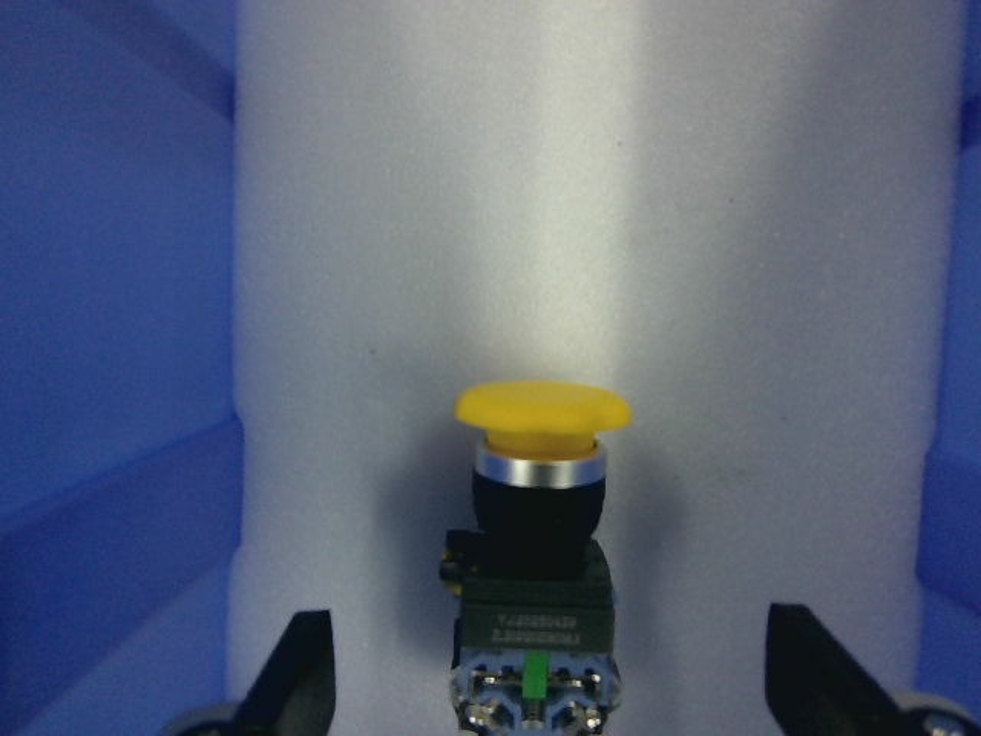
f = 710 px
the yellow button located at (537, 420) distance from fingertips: 5.0 centimeters
